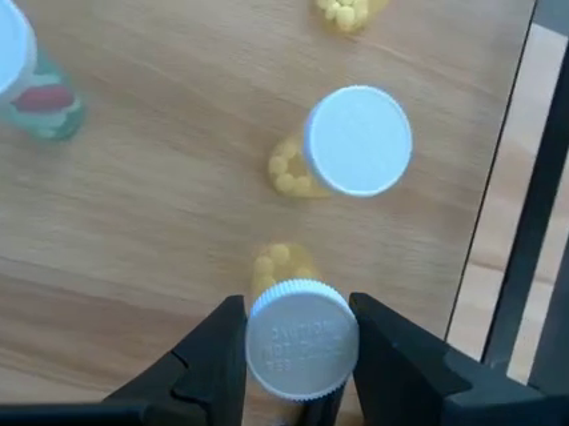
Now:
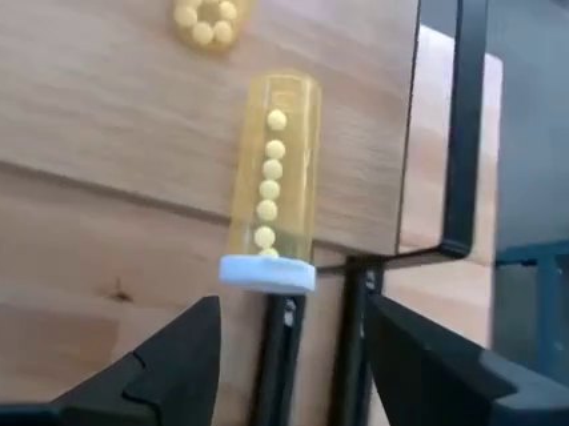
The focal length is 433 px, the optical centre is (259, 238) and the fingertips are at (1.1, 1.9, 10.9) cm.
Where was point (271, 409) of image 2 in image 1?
[323, 399]
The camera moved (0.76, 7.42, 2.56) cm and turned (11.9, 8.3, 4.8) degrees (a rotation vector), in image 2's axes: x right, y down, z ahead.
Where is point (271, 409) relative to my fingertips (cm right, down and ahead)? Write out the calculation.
Same point in image 1: (323, 399)
Lens distortion: small
With the camera's turn undone = (323, 399) rotated by (-11.9, -8.3, -4.8) degrees = (281, 504)
Disparity in y = 504 − 409 = 95 px
Pixels from centre = 504 − 238 = 266 px
Depth = (focal length × move down − pixels from centre × move ahead) ÷ disparity = (433 × 7.42 − 266 × 2.56) ÷ 95 = (3212.86 − 680.96) ÷ 95 = 2531.9 ÷ 95 = 26.7 cm
Right of the camera = (x − centre x) × depth ÷ focal length = (271 − 259) × 26.7 ÷ 433 = 0.7 cm
Down from the camera = (y − centre y) × depth ÷ focal length = (409 − 238) × 26.7 ÷ 433 = 10.5 cm
Offset = (right, down, depth) − fingertips = (0.7, 10.5, 26.7) − (1.1, 1.9, 10.9) = (-0.4, 8.6, 15.8) cm
Between the fingers? no
